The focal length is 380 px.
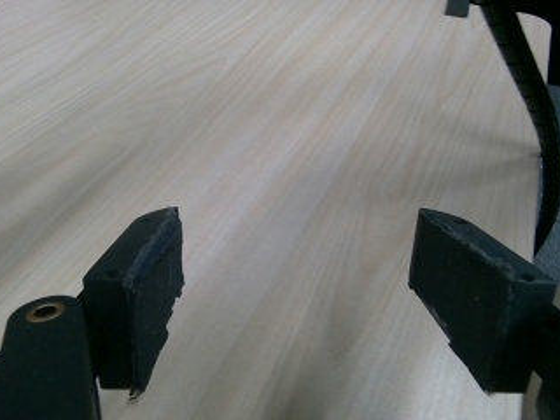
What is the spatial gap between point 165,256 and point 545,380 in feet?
0.253

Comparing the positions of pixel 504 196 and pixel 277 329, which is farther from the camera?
pixel 504 196

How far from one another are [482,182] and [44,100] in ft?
0.977

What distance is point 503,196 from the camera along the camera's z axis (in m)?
0.215

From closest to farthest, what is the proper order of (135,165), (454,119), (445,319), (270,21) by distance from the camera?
(445,319), (135,165), (454,119), (270,21)

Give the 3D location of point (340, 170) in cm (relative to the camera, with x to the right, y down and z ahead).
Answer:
(3.5, -2.3, 22.5)

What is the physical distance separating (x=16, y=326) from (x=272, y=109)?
0.225 meters

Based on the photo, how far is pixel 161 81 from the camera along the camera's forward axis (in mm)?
286

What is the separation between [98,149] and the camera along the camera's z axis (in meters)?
0.234

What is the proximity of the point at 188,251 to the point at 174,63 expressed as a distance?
18.6cm

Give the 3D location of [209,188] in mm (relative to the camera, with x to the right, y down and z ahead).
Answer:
(-40, -12, 214)

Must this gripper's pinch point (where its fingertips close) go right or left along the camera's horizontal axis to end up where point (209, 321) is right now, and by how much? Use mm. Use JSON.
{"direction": "left", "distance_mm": 36}

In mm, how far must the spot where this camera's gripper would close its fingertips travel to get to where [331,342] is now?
67

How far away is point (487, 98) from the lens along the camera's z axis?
10.93 inches

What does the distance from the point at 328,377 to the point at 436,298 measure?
75 millimetres

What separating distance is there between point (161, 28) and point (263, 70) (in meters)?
0.122

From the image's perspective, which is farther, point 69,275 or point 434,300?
point 69,275

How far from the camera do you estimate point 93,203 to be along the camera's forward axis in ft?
0.671

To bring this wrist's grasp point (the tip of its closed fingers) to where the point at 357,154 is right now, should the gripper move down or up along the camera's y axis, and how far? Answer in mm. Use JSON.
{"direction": "up", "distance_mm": 41}

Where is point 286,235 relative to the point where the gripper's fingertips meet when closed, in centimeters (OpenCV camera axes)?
(-0.2, 0.5, 8.0)

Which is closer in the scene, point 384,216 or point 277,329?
point 277,329

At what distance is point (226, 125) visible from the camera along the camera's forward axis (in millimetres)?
252

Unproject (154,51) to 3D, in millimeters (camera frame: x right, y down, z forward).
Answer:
(-106, -134, 316)

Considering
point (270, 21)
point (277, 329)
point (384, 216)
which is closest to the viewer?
point (277, 329)

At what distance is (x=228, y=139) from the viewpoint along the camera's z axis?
0.796 feet

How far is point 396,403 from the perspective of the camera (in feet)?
0.473

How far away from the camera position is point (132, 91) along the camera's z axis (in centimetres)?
27.6
